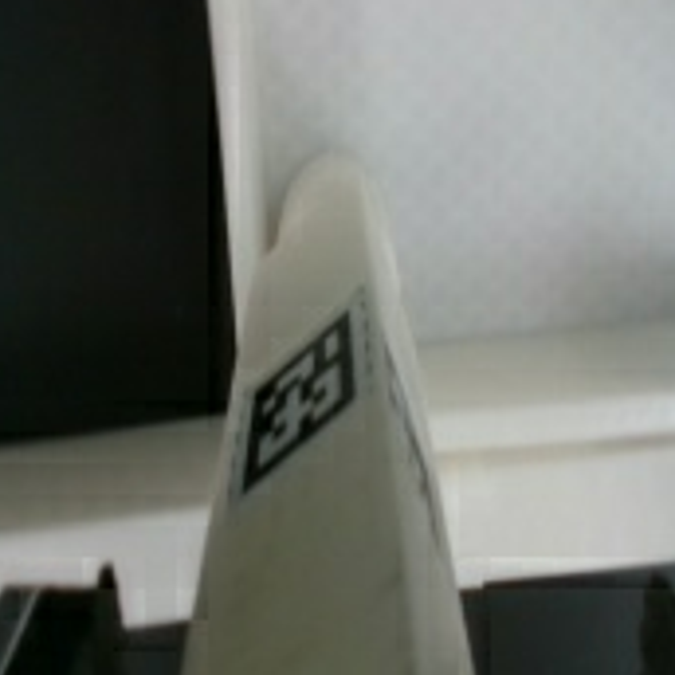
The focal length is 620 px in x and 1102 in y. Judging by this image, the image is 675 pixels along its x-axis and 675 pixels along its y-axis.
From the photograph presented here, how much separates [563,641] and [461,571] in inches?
2.54

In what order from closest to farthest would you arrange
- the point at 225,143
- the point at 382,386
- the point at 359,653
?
the point at 359,653
the point at 382,386
the point at 225,143

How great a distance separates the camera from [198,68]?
0.562 feet

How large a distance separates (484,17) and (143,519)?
120 millimetres

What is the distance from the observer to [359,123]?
173 millimetres

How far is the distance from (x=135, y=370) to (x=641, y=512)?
149mm

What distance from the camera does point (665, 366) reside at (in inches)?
6.86

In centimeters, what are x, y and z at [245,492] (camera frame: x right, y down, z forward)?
(-1.4, 1.3, 9.4)

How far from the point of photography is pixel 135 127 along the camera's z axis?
0.573ft

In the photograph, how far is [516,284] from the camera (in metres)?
0.18

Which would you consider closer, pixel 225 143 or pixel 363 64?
pixel 225 143

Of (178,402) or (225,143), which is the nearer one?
(225,143)

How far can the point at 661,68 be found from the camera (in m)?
0.17

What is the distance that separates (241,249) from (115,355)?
5.9 centimetres

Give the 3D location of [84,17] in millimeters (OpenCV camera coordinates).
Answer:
(-69, -49, 168)

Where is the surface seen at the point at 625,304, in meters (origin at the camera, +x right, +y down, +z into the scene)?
(0.086, -0.006, 0.186)

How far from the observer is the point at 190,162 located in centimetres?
17.7

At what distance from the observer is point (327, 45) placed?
16.8 centimetres

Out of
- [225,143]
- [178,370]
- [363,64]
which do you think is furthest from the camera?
[178,370]

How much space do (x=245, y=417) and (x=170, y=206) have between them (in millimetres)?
84

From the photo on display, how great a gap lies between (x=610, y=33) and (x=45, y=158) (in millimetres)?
159

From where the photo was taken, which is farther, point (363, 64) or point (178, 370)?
point (178, 370)

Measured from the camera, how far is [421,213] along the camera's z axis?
18.0cm
